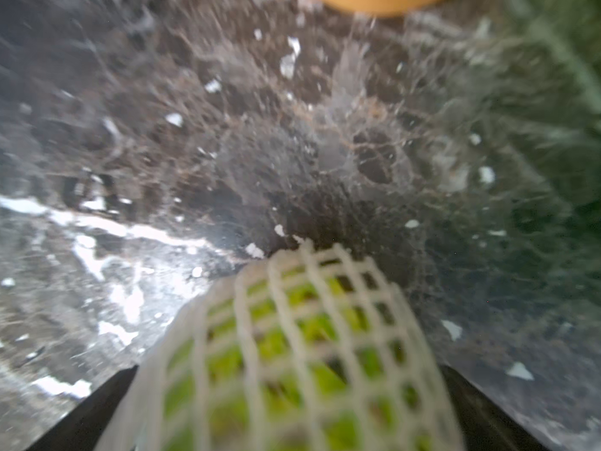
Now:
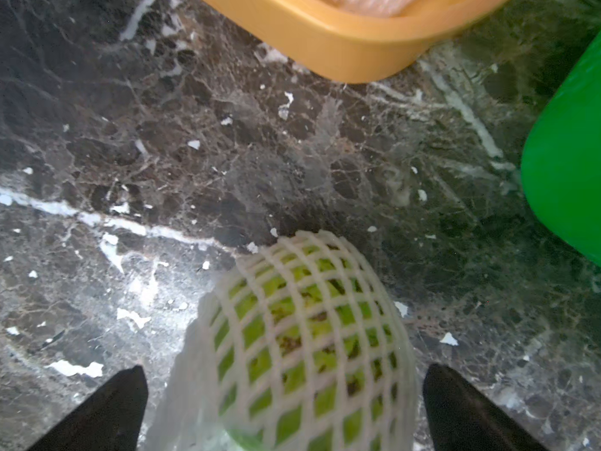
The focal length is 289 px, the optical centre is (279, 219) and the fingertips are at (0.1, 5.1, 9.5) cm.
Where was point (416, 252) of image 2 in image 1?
[475, 255]
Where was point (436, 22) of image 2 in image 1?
out of view
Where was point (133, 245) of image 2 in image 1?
[111, 247]
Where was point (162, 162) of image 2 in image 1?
[137, 145]
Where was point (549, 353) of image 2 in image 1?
out of view
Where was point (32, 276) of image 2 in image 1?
[8, 284]
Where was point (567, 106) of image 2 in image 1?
out of view
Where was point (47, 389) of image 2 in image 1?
[35, 406]
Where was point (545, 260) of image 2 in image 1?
out of view
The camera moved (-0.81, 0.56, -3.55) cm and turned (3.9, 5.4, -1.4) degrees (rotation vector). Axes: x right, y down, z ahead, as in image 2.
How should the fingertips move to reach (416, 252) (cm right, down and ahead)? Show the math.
Match in image 1: (475, 255)
Lens distortion: small
Without the rotation = (475, 255) rotated by (-3.9, -5.4, 1.4) degrees = (438, 277)
Shift in y = 277 - 252 = 25 px
Pixels from centre = 277 - 219 = 58 px
Depth = (focal length × move down - pixels from centre × move ahead) / shift = (289 × 0.56 - 58 × (-3.55)) / 25 = (161.84 - (-205.9)) / 25 = 367.74 / 25 = 14.7 cm
Right of the camera ≈ 7.0 cm
Down from the camera ≈ 1.5 cm
Offset = (right, down, depth) - fingertips = (7.0, 1.5, 14.7) - (0.1, 5.1, 9.5) = (6.9, -3.6, 5.2) cm
Is that point where the fingertips would close? no
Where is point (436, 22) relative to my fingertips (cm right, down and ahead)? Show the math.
Match in image 1: out of view, so can't triangulate
Estimated depth ≈ 7.6 cm
Right of the camera ≈ 4.1 cm
Down from the camera ≈ -4.9 cm
Offset = (right, down, depth) - fingertips = (4.1, -4.9, 7.6) - (0.1, 5.1, 9.5) = (4.0, -10.0, -1.9) cm
Is that point where the fingertips would close? no
